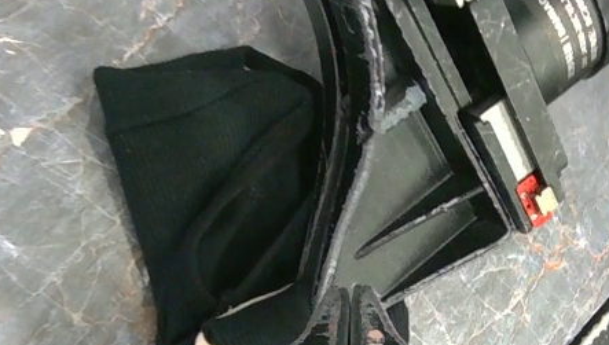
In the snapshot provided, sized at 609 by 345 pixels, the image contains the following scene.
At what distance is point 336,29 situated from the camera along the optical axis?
191mm

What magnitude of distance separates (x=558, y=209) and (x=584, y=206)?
2.2 cm

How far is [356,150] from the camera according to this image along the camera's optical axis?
0.188m

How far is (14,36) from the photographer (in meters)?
0.206

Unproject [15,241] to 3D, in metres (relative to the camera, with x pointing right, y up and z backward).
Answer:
(-0.090, -0.022, -0.194)

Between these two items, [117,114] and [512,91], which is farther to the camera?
[117,114]

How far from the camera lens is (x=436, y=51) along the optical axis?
17.2cm

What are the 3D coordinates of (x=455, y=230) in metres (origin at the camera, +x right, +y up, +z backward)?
(0.055, -0.021, -0.209)

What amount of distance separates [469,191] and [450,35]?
0.170 feet

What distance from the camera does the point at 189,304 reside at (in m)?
0.207

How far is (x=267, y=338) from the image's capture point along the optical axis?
0.195m

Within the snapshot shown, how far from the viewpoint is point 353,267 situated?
20.2 cm

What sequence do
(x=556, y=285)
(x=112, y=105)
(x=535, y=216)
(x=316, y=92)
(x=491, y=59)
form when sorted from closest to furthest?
(x=491, y=59)
(x=535, y=216)
(x=112, y=105)
(x=316, y=92)
(x=556, y=285)

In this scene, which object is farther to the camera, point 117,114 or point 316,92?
point 316,92

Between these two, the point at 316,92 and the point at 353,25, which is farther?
the point at 316,92

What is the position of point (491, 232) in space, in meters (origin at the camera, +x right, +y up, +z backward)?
(0.066, -0.021, -0.203)

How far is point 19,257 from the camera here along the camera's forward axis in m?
0.193

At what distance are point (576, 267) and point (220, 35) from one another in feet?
0.727

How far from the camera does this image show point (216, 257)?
214 millimetres

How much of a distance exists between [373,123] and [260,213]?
0.220ft

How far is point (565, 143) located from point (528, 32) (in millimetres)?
169

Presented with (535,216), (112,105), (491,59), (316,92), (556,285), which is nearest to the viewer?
(491,59)

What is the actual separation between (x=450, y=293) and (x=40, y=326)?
0.555ft
